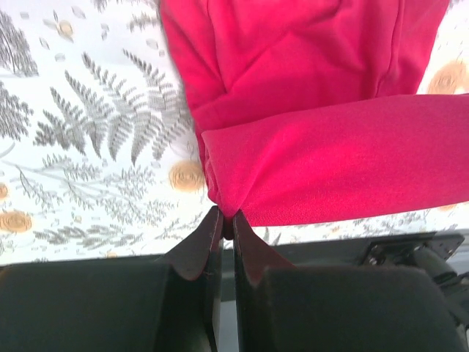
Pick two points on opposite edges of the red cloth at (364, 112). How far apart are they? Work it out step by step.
Real size: about 18.1 cm
Endpoints: (192, 112), (463, 112)
Apparent size = 463 - 192 = 271 px
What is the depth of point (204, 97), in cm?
23.6
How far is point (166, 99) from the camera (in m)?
0.244
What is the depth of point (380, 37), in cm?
22.5
